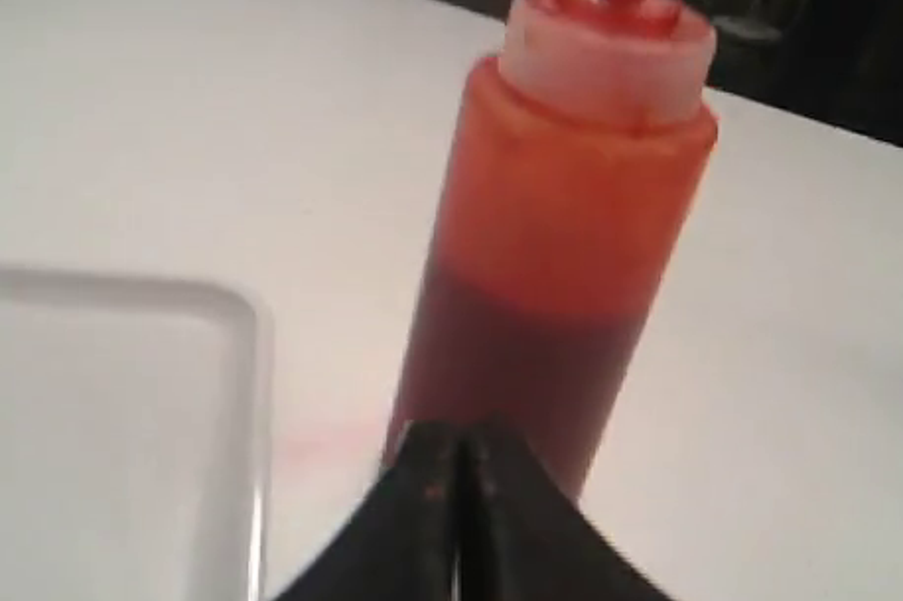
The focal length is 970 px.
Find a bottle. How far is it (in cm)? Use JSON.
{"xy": [586, 127], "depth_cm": 23.5}
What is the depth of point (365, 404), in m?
0.354
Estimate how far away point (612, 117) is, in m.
0.236
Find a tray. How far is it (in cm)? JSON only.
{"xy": [48, 438], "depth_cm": 31.0}
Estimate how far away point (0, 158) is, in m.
0.456
